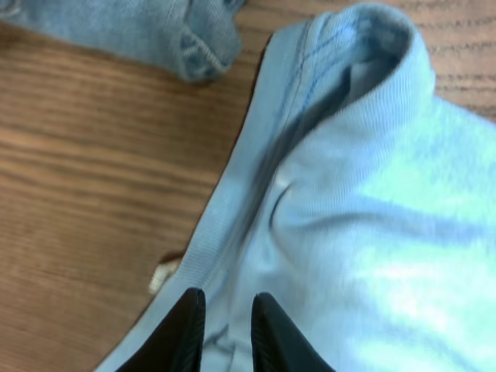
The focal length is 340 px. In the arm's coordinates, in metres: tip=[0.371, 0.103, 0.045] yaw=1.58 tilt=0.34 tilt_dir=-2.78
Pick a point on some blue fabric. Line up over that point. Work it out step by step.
Blue fabric: at (381, 216)
Going straight down, the gripper lands at: (242, 252)
Gap right in the image ~ 0.053 m
Gap up in the image ~ 0.019 m
Image right, in the arm's axes = (cos(yaw), sin(yaw)) = (cos(1.58), sin(1.58)) = (-0.009, 1.000)
Image up, in the arm's axes = (-sin(yaw), cos(yaw)) = (-1.000, -0.009)
Move = gap right * image right + gap up * image up = 0.053 * (-0.009, 1.000) + 0.019 * (-1.000, -0.009) = (-0.019, 0.053) m
Target = tip + move = (0.371, 0.103) + (-0.019, 0.053) = (0.352, 0.156) m
Distance to move = sqrt((-0.019)**2 + 0.053**2) = 0.056 m
Lined up to begin with (within 0.02 m)? 0.056 >= 0.02, so no
